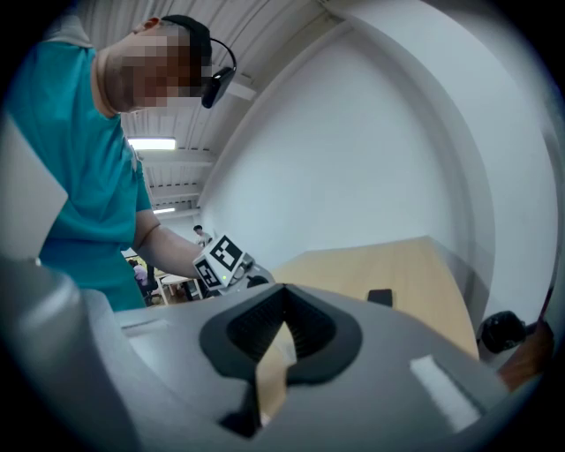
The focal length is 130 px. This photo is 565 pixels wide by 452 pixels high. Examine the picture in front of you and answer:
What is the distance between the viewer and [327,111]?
0.847 meters

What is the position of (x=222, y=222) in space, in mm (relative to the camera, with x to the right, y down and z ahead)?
(-1293, -19, 2696)

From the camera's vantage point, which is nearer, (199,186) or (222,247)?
(222,247)

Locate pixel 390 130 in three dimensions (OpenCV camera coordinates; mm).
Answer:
(670, -581, 599)

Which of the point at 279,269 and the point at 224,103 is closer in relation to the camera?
the point at 279,269

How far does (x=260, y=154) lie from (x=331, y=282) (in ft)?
4.978

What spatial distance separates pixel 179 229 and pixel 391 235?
5.712m

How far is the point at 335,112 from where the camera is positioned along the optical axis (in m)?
0.806

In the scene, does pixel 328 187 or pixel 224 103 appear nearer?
pixel 328 187

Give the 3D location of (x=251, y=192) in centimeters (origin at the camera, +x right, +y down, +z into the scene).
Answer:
(-44.0, -40.7, 175.4)

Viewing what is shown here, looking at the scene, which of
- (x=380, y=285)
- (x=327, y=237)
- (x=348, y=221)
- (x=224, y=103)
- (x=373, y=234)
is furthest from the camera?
(x=224, y=103)

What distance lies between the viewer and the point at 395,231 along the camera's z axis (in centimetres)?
71.2

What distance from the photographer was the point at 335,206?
993mm

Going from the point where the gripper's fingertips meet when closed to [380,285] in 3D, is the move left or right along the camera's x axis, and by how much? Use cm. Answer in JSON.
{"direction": "right", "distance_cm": 34.7}

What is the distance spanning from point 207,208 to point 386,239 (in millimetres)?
3847

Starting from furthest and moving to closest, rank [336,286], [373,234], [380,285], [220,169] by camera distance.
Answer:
1. [220,169]
2. [373,234]
3. [336,286]
4. [380,285]

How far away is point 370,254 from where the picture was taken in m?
0.696

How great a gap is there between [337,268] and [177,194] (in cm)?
446.7

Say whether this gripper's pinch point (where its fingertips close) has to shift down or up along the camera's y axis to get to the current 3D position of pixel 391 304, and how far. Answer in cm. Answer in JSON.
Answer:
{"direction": "down", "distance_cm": 16.6}

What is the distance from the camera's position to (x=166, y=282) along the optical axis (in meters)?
1.242

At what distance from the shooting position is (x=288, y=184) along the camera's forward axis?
1282 millimetres

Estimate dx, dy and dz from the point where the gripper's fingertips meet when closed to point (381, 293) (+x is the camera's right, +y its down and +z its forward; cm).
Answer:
(31.0, 16.5, 22.2)

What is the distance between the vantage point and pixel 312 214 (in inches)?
45.22

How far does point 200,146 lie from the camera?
2189 mm

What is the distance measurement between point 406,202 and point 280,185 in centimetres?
109.9

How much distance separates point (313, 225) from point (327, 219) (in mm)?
151

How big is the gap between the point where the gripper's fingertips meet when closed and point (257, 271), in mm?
182
